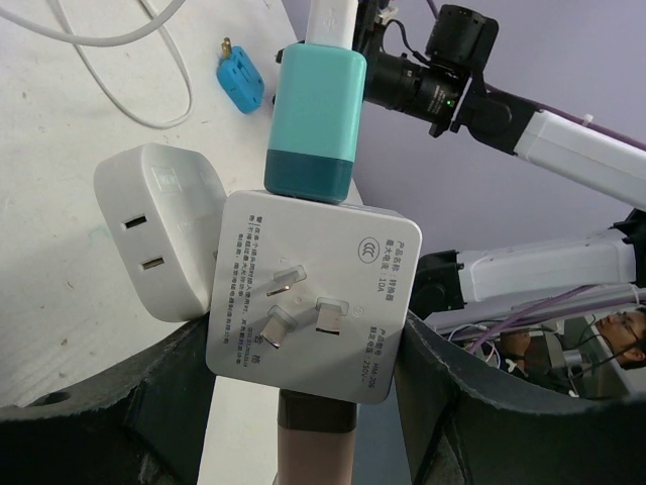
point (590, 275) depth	0.461m
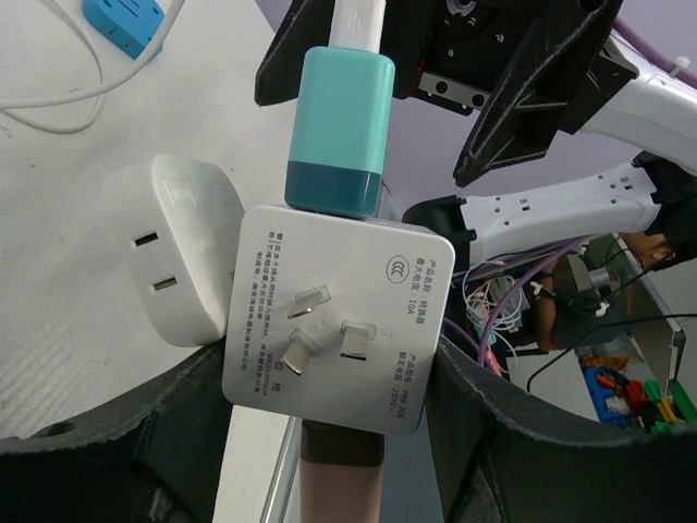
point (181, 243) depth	0.112m
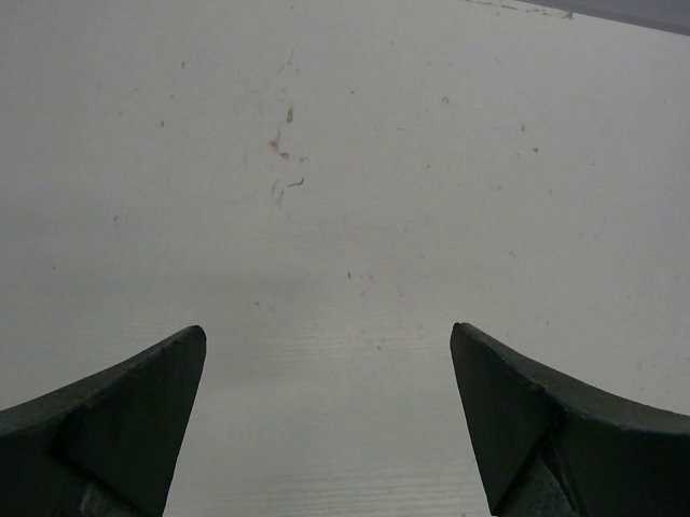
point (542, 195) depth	0.419m
